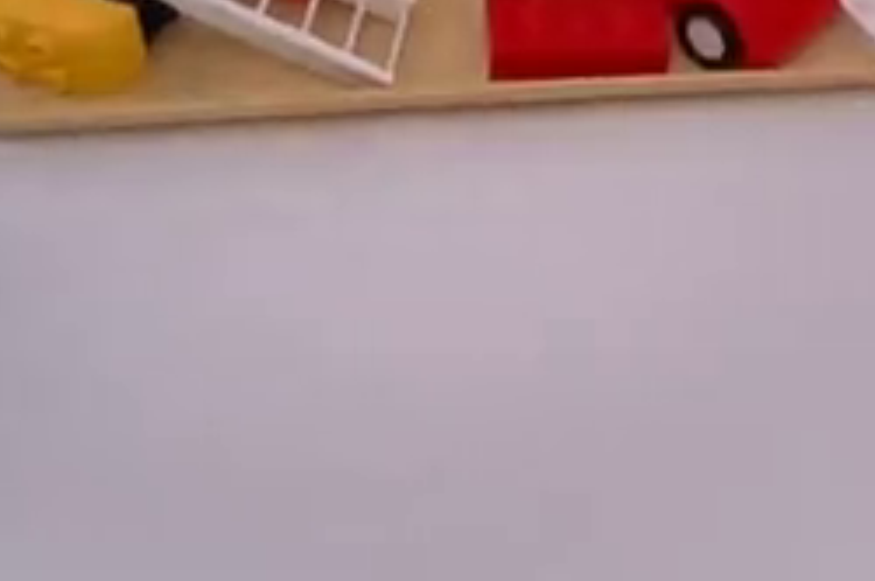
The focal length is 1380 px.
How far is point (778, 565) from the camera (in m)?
0.393
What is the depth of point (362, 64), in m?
0.467
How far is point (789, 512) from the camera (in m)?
0.403
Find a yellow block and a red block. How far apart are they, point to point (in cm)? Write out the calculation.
Yellow block: pixel (71, 40), depth: about 44.4 cm
Red block: pixel (544, 29), depth: about 48.0 cm
Difference across the image: about 15.2 cm
Depth difference = 48.0 - 44.4 = 3.6 cm
Total distance = sqrt(difference across the image^2 + depth difference^2) = sqrt(15.2^2 + 3.6^2) = 15.6 cm
